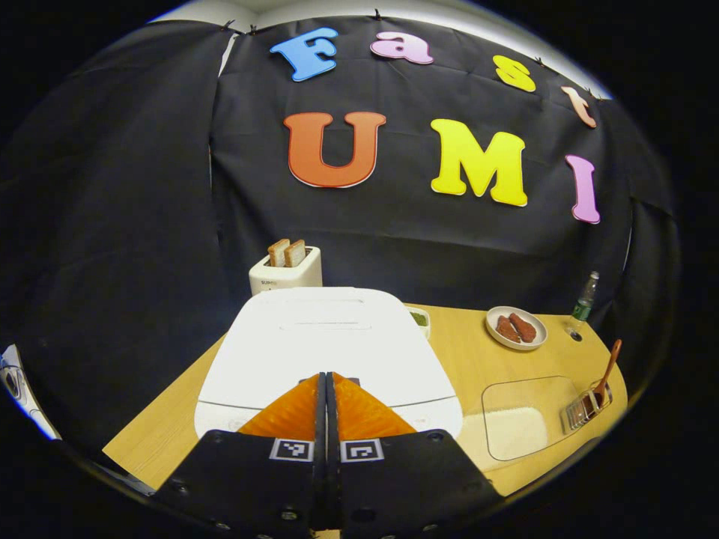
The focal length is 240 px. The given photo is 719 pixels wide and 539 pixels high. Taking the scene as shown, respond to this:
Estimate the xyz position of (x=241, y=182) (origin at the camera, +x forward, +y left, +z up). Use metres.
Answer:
(0.637, 0.361, 0.316)

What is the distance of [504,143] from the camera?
1.868ft

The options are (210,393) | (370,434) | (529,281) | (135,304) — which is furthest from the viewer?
(529,281)

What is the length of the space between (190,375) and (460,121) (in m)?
1.02

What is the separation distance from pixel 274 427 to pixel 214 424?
2.95 inches

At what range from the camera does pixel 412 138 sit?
604 millimetres

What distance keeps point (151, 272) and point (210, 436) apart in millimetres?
702

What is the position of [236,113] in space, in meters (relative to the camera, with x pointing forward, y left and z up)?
(0.547, 0.385, 0.596)

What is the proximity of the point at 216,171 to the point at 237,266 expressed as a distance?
1.251 feet

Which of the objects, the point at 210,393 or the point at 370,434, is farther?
the point at 210,393

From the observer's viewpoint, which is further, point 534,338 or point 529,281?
point 529,281

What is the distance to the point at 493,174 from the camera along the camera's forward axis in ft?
2.02

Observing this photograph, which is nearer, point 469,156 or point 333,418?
point 333,418

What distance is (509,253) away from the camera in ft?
2.22

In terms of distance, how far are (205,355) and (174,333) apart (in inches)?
14.24

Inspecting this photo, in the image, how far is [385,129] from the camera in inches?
23.48

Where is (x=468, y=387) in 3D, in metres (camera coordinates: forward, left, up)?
(0.367, -0.213, -0.249)

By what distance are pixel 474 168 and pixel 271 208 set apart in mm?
645

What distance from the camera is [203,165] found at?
22.30 inches

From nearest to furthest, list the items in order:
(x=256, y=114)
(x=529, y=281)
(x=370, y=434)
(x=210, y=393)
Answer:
(x=370, y=434)
(x=210, y=393)
(x=256, y=114)
(x=529, y=281)

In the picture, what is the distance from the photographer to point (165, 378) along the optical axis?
0.54 m

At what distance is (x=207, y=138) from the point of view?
54.4 centimetres

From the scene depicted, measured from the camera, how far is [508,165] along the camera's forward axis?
59.5 centimetres
